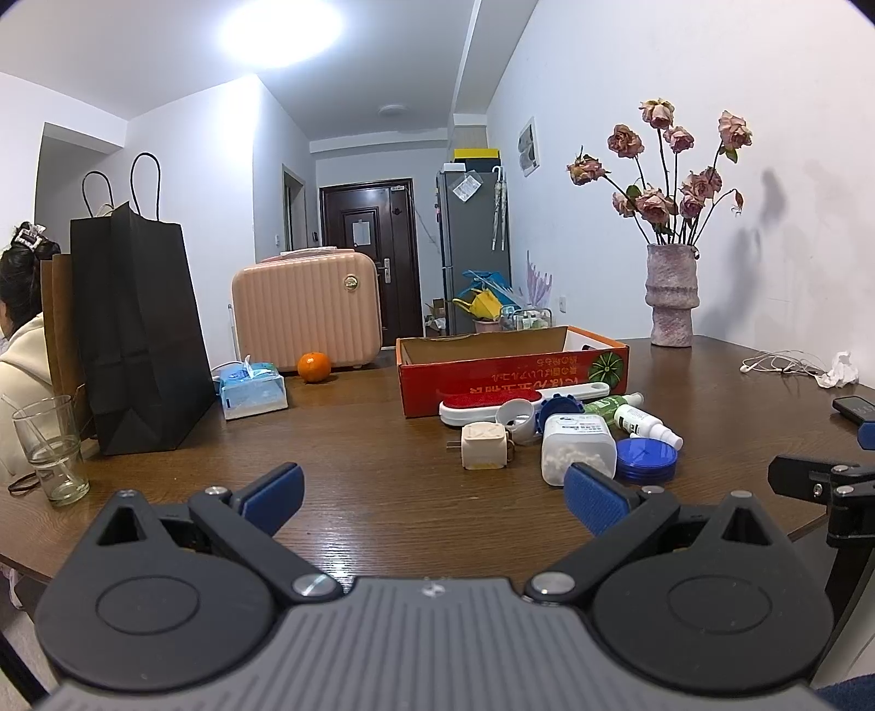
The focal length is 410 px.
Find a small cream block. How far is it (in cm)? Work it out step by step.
Pixel: (484, 440)
Edges: (461, 446), (507, 446)
Span in the image = 507 − 461 = 46 px
True span ≈ 4.3 cm
Depth = focal length × true span ÷ span in the image = 410 × 4.3 ÷ 46 = 38.3 cm
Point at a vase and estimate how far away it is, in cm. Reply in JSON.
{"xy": [672, 285], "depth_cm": 80.8}
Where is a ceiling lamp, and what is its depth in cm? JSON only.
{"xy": [266, 33], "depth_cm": 192.1}
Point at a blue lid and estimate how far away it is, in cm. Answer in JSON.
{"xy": [645, 460], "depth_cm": 32.7}
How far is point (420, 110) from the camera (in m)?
3.803
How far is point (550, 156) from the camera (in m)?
2.086
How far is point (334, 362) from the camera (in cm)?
82.4
